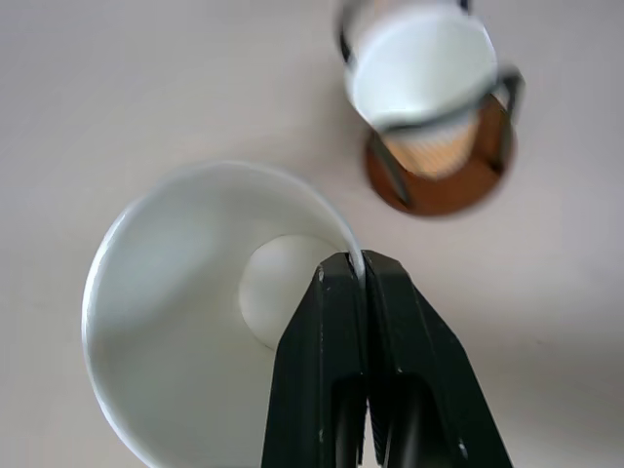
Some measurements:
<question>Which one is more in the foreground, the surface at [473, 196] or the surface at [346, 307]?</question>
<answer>the surface at [346, 307]</answer>
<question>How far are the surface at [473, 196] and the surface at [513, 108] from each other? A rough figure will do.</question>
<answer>about 0.07 metres</answer>
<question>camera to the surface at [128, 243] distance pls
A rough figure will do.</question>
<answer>about 0.10 metres</answer>
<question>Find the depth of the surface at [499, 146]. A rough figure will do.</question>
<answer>about 0.26 metres</answer>
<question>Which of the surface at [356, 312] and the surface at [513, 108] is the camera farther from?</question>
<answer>the surface at [513, 108]</answer>
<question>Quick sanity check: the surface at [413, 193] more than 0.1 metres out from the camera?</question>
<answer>yes</answer>
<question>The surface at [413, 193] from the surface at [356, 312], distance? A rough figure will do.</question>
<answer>about 0.22 metres</answer>
